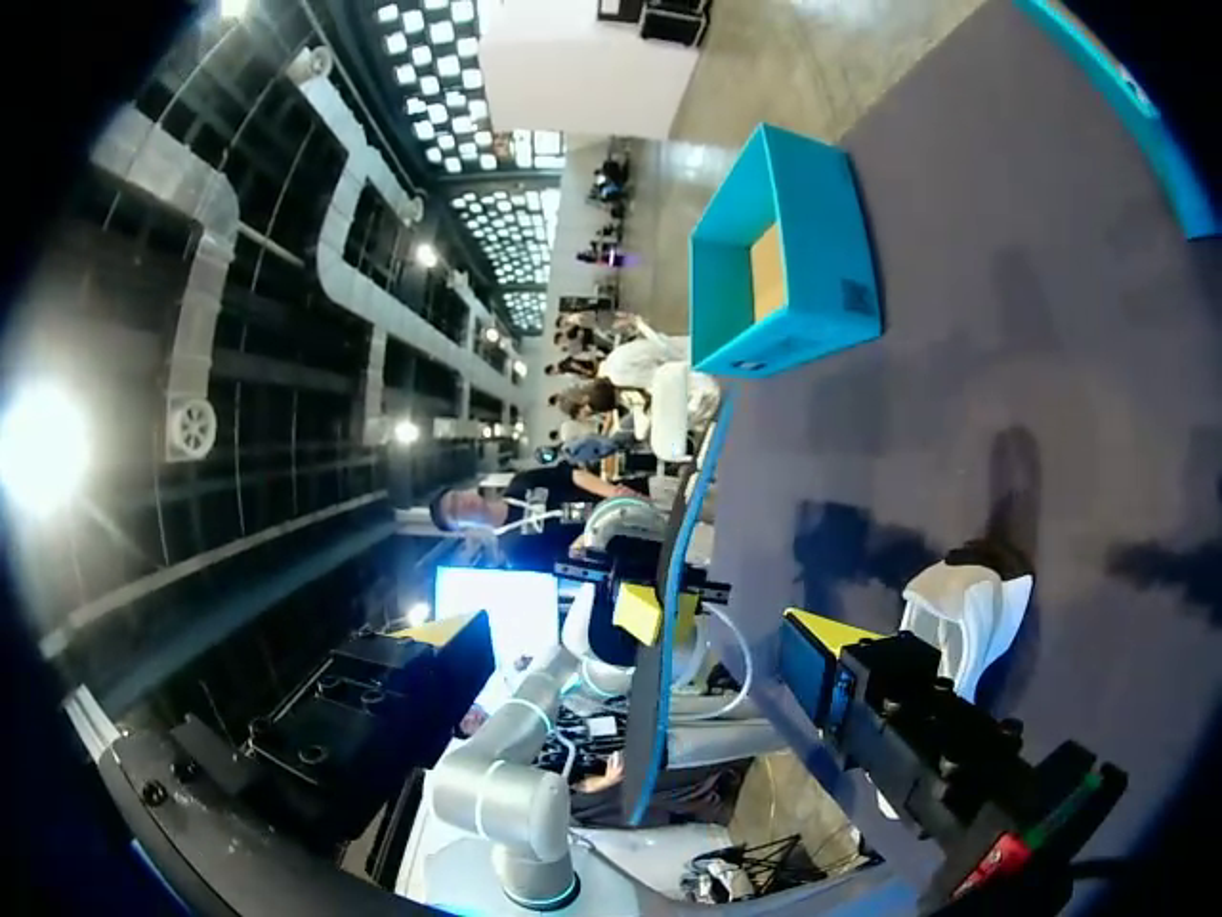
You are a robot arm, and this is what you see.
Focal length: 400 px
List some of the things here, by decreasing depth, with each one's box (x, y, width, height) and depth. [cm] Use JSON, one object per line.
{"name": "bright monitor screen", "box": [433, 567, 126, 104], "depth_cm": 185.3}
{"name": "brown cardboard piece", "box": [750, 224, 35, 99], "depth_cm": 68.1}
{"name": "blue open box", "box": [689, 124, 193, 252], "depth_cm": 37.6}

